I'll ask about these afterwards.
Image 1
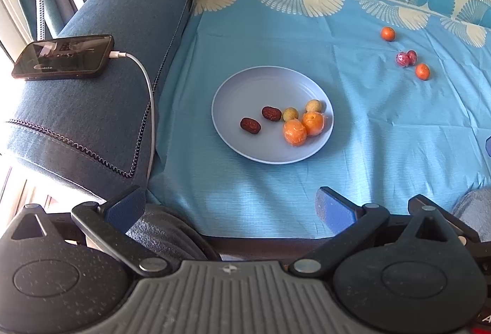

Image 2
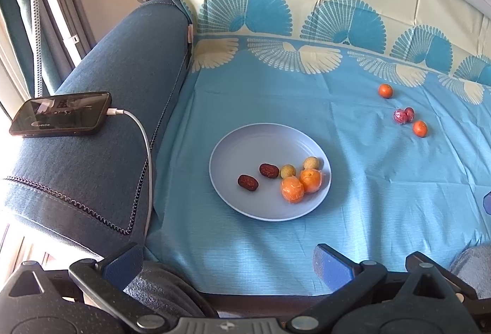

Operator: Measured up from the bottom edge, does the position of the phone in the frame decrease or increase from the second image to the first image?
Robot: increase
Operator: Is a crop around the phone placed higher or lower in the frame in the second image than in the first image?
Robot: lower
